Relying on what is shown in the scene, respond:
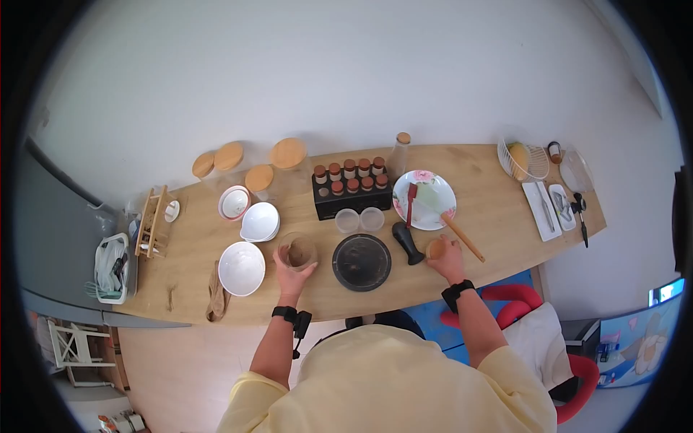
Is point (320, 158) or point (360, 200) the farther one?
point (320, 158)

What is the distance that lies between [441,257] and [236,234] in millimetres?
603

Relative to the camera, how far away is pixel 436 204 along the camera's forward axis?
2.058 feet

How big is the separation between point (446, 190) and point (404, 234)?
204 millimetres

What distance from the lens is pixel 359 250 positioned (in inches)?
21.81

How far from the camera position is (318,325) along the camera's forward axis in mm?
1198

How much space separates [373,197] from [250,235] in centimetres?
35.6

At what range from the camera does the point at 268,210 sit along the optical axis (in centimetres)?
58.7

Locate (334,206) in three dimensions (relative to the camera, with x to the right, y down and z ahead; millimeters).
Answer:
(-49, -44, 590)

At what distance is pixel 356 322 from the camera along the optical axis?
128.9 centimetres

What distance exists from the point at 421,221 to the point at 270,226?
430mm

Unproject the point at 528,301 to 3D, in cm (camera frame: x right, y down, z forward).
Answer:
(75.0, 33.5, 67.9)

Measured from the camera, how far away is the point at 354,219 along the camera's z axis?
622 mm

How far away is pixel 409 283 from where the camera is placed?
1.882 feet

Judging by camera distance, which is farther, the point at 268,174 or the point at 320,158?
the point at 320,158

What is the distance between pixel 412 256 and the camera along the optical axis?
57.2 cm

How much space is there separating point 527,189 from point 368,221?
68.8cm

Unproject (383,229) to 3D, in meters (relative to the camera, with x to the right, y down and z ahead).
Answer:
(0.085, 0.018, 0.612)

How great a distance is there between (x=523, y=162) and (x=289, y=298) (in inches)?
37.59

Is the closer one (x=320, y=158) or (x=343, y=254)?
(x=343, y=254)

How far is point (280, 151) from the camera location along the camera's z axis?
53.9cm
